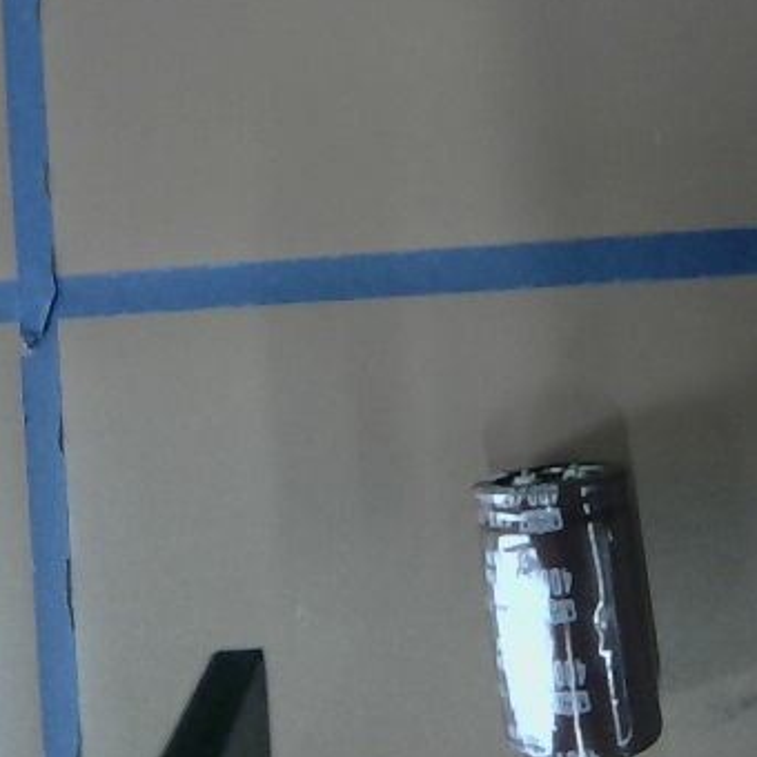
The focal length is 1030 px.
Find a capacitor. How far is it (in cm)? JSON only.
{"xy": [566, 577], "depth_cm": 18.3}
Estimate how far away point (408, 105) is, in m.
0.22
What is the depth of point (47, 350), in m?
0.24
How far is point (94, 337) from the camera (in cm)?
23.4
